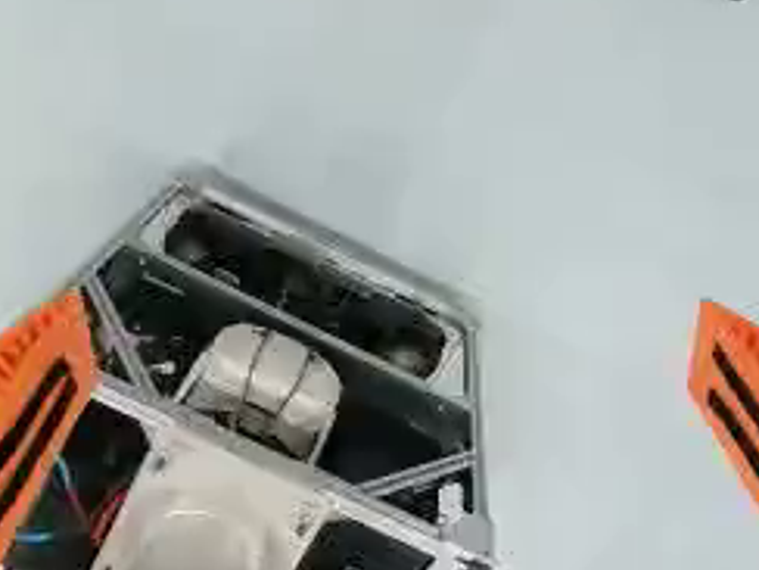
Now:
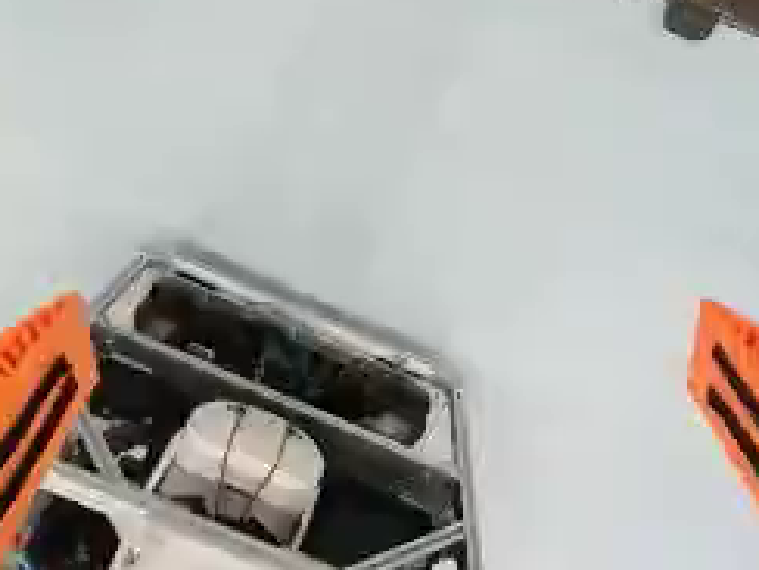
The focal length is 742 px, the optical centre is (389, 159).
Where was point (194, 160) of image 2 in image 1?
[226, 93]
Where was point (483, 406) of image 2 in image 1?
[496, 345]
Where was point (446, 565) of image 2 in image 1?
[452, 489]
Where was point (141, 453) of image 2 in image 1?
[170, 367]
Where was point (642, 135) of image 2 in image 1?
[672, 91]
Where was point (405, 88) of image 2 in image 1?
[438, 33]
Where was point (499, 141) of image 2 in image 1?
[528, 90]
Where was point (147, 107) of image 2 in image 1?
[182, 39]
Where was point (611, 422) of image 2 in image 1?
[619, 369]
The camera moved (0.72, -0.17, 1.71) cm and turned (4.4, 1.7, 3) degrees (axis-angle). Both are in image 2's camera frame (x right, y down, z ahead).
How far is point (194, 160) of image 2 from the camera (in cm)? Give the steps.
Match in image 1: (226, 93)
Lens distortion: small
Corrected for the turn = (226, 93) rotated by (-4.4, -1.7, -3) degrees = (202, 159)
Disparity in x = 202 - 194 = 8 px, too small to triangulate
Estimated depth ≈ 120.1 cm
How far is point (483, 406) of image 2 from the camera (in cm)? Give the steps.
Match in image 1: (496, 345)
Lens distortion: small
Corrected for the turn = (496, 345) rotated by (-4.4, -1.7, -3) degrees = (487, 401)
Disparity in y = 401 - 406 = -5 px, too small to triangulate
Estimated depth ≈ 128.6 cm
